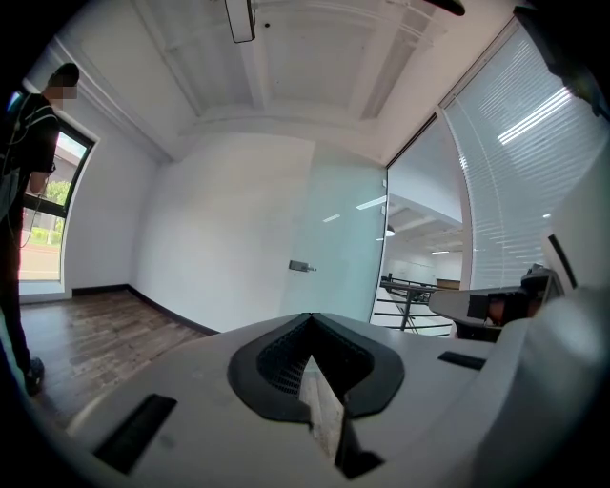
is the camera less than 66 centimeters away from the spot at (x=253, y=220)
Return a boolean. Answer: false
